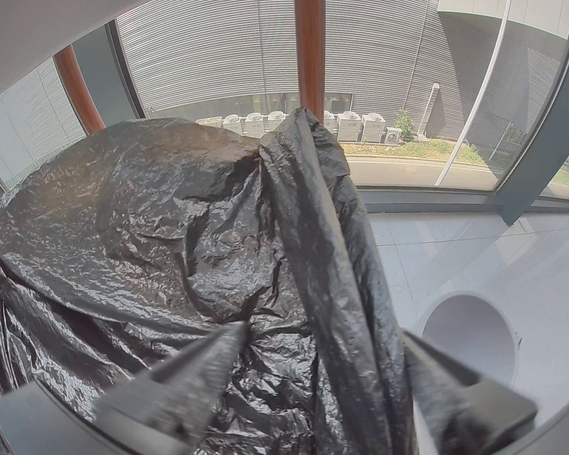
How much distance separates the camera from the surface at (365, 53)?
About 37 cm
does the surface at (314, 105) sit further than 7.5 cm away from the lens
Yes
what depth is the surface at (424, 144) at
About 56 cm
how far away is the surface at (399, 202) from the surface at (424, 144)
About 23 cm
The surface at (192, 72) to the surface at (268, 47), how far?
About 21 cm
So how far away from us is the surface at (253, 59) in this picture?
About 41 cm
How far from the camera would you say the surface at (399, 202) is?
About 66 cm
Estimate the camera's range to the surface at (192, 72).
About 43 cm
